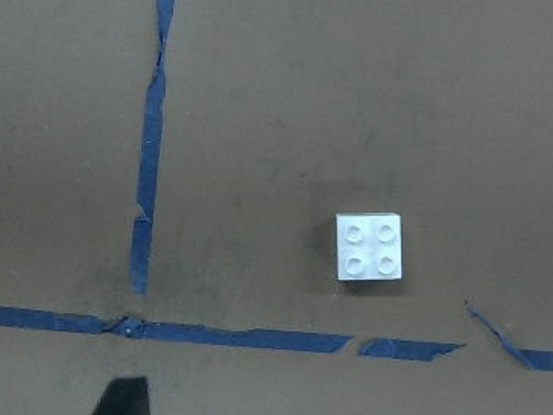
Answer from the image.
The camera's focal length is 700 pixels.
Left or right of the gripper: the white block?

right

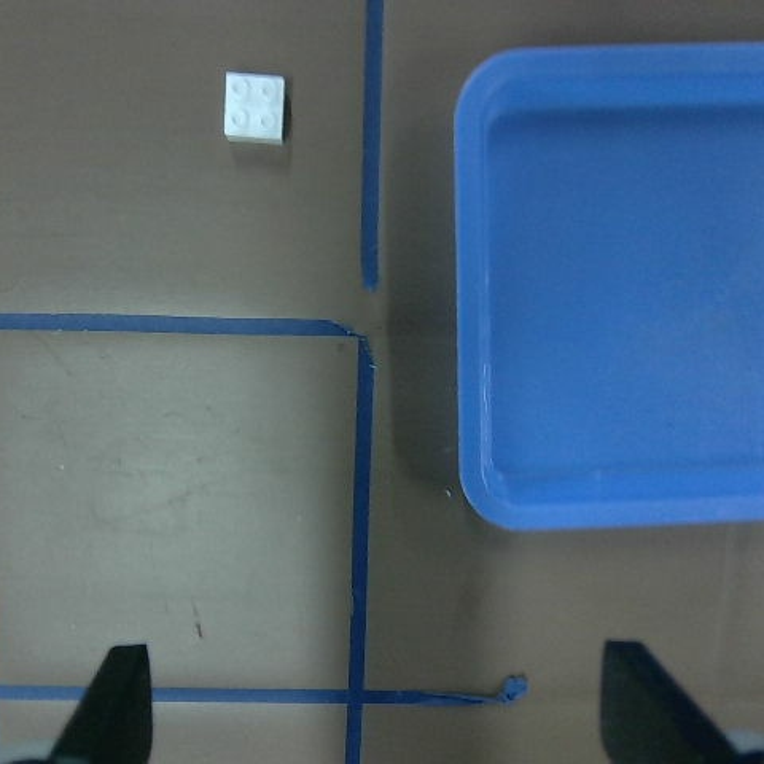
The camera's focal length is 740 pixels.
Left or right of the gripper: the white block?

left

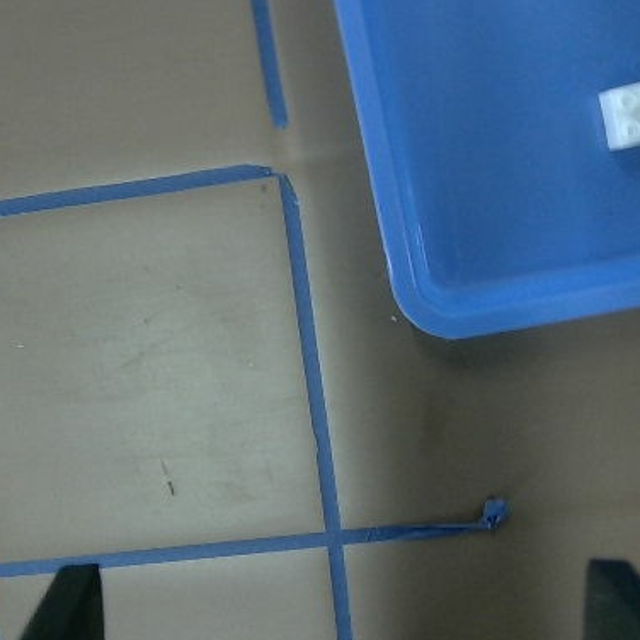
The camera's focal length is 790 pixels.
Left or right of the gripper: the white block at column 635, row 109?

right

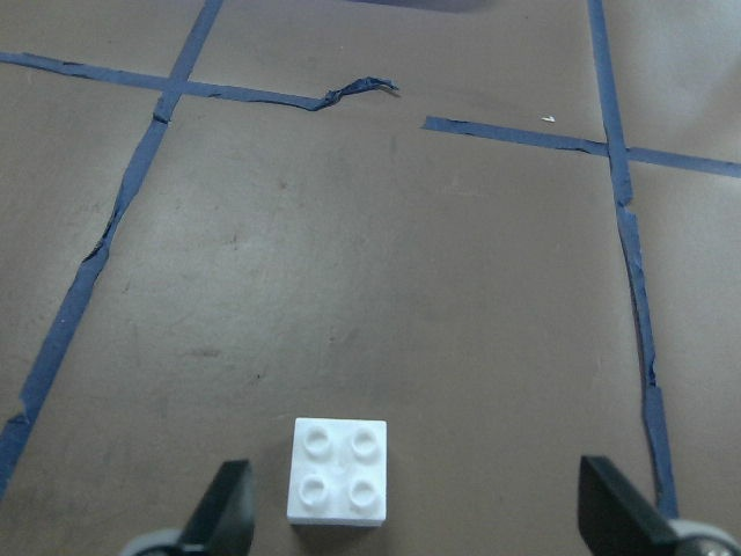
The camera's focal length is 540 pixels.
Left or right of the gripper: the white block?

left

